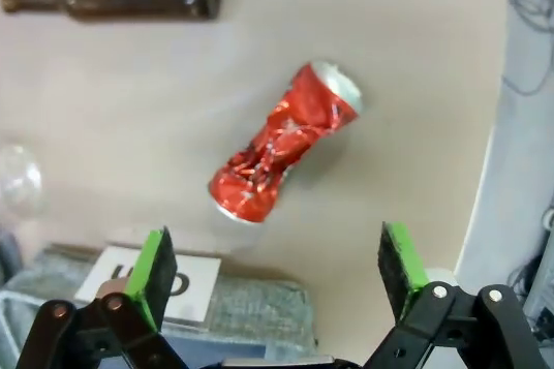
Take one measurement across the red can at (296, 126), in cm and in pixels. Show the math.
Actual span ≈ 12.6 cm
Edge pixels: (221, 211), (344, 74)
Span in the image = √((344 - 221)² + (211 - 74)²) = 184 px
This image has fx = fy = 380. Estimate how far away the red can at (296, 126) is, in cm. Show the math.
Depth = focal length · actual span / span in the image = 380 · 12.6 / 184 = 26.0 cm
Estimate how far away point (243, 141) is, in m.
0.301
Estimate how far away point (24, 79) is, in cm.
30.7
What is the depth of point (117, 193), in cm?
31.8
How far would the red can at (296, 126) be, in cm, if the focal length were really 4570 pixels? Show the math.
Depth = focal length · actual span / span in the image = 4570 · 12.6 / 184 = 312.9 cm
